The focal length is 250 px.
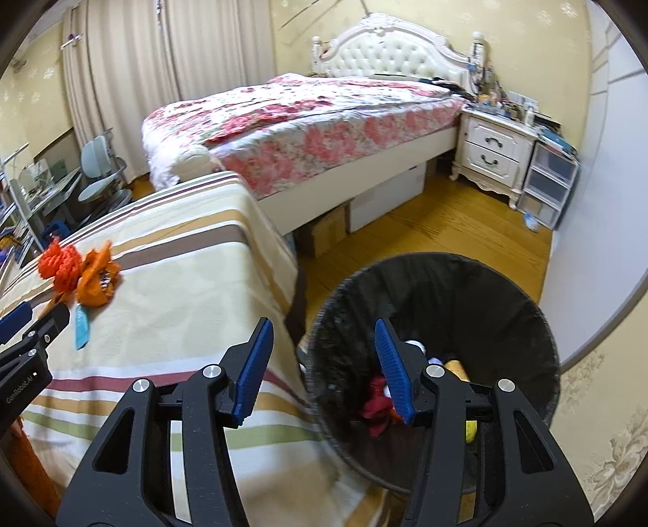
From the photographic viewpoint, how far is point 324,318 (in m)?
0.24

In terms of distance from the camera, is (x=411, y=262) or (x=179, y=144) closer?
(x=411, y=262)

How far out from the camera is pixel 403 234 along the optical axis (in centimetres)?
120.3

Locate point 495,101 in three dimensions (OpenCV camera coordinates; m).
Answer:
(1.223, -1.146, 1.203)

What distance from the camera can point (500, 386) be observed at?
0.06 metres

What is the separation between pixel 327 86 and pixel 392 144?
0.79 metres

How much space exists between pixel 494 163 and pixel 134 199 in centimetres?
303.7

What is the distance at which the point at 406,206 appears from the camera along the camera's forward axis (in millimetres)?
1376

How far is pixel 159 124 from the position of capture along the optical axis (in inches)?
44.09

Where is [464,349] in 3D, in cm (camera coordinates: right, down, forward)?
(18.8, 11.9, 28.4)

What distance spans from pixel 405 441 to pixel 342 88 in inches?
60.42

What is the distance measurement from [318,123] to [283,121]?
0.11 m

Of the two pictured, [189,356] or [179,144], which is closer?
[189,356]

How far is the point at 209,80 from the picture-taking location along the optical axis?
2046 millimetres

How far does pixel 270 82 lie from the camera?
1.95 m

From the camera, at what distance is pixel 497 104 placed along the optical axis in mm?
1185

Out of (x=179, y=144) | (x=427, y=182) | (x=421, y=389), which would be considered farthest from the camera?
(x=427, y=182)

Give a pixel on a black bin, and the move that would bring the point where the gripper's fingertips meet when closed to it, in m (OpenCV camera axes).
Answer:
(506, 292), offset (0.225, 0.002, 0.120)
